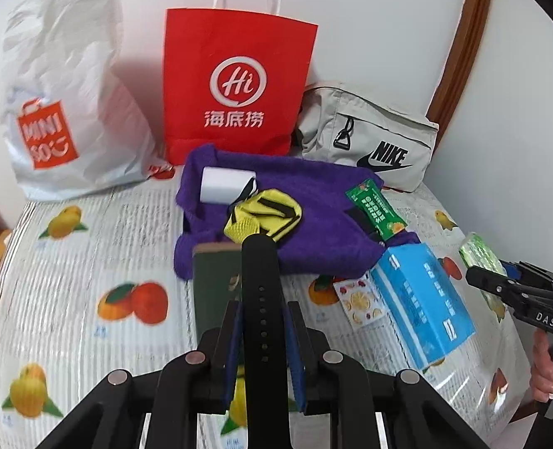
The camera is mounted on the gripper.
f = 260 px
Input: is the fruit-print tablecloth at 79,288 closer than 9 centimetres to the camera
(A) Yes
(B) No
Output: (B) No
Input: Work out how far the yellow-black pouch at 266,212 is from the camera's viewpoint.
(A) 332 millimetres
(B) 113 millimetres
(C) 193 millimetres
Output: (A) 332 millimetres
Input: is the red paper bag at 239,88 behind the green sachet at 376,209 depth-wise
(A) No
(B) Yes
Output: (A) No
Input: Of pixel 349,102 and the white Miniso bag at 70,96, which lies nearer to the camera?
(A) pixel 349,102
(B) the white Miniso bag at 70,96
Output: (B) the white Miniso bag at 70,96
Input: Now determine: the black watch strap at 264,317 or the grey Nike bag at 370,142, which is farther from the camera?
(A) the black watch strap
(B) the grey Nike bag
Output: (B) the grey Nike bag
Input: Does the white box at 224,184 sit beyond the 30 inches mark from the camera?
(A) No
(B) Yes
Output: (A) No
